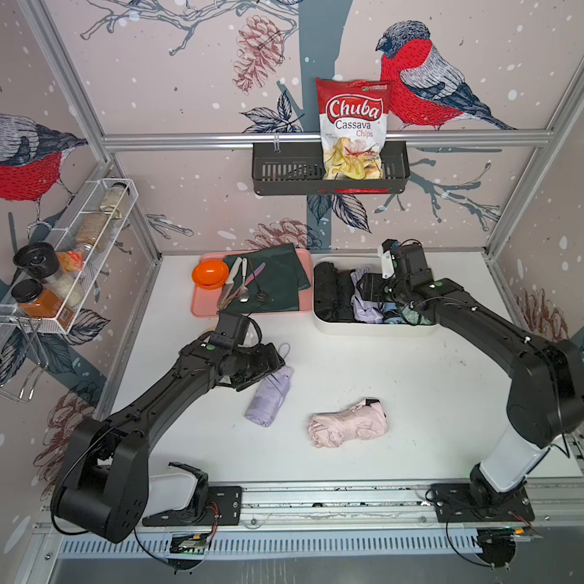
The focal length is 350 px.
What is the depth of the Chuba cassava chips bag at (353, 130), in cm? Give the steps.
Real size: about 23.2 cm
Edges: (353, 80), (353, 181)
Size in the image = 181 - 80 = 101 px
Depth = focal length * real size / size in the image = 350 * 23.2 / 101 = 80.4 cm
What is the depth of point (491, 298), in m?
1.129
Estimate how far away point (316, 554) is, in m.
0.698
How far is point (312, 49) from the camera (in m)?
0.820
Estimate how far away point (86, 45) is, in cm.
78.8
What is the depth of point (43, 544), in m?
0.717
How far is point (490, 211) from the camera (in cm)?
119.7
